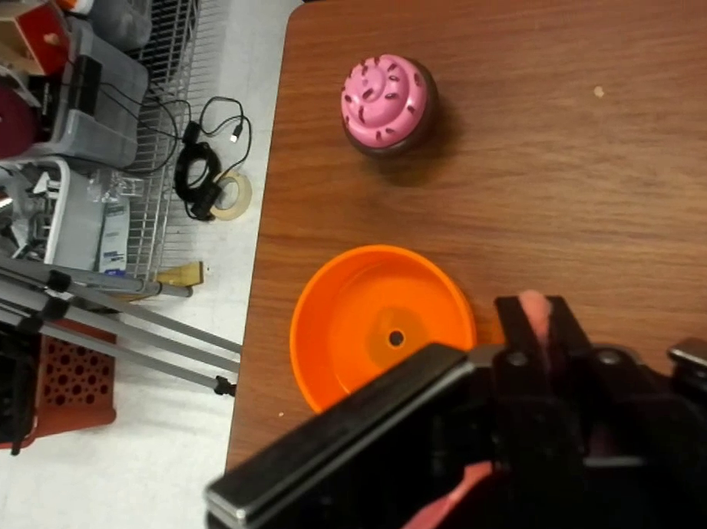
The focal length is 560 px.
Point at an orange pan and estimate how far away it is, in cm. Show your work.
Pixel: (364, 307)
Opposite edges: (289, 350), (453, 281)
Apparent size = sqrt((453 - 289)^2 + (350 - 281)^2) = 178 px
Actual size ≈ 8.5 cm
Depth = focal length * actual size / apparent size = 560 * 8.5 / 178 = 26.7 cm
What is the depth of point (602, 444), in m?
0.13
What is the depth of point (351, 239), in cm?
30.3
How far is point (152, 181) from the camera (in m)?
1.26
